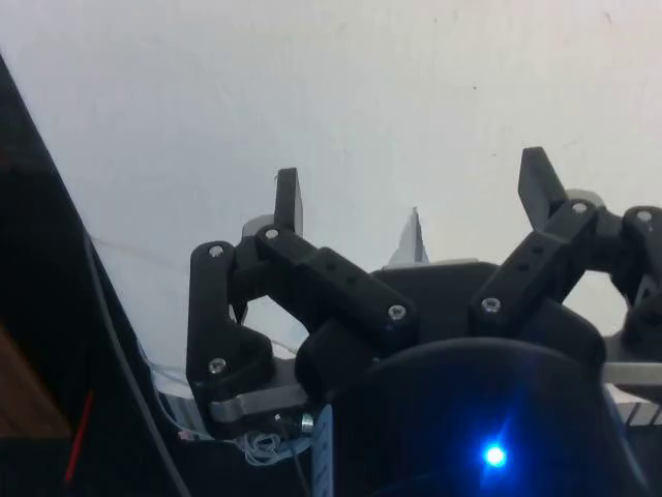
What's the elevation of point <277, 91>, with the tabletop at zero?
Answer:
approximately 0 millimetres
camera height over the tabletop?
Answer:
approximately 528 millimetres
